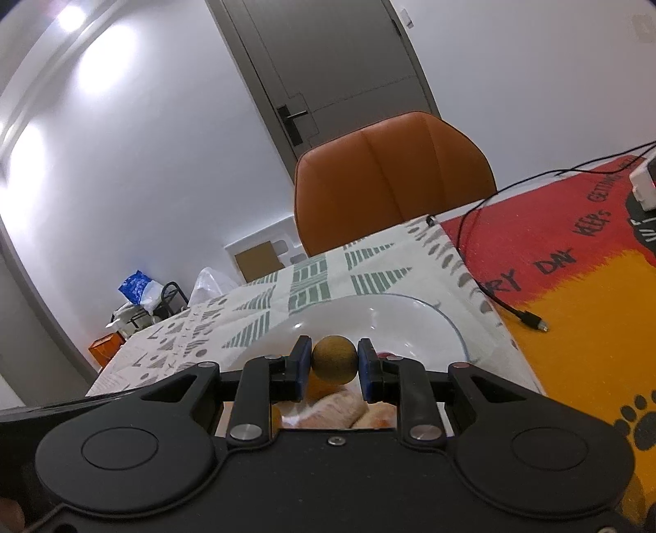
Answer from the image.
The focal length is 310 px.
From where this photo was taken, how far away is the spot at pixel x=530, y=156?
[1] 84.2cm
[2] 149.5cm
[1] 84.2cm
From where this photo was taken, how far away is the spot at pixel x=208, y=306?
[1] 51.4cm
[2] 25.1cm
[1] 51.4cm
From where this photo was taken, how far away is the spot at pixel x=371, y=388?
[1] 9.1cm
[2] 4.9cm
[1] 9.1cm
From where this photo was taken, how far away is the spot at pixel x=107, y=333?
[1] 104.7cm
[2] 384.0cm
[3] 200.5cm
[3] 200.5cm
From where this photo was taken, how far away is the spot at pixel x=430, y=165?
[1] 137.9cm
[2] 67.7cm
[2] 67.7cm
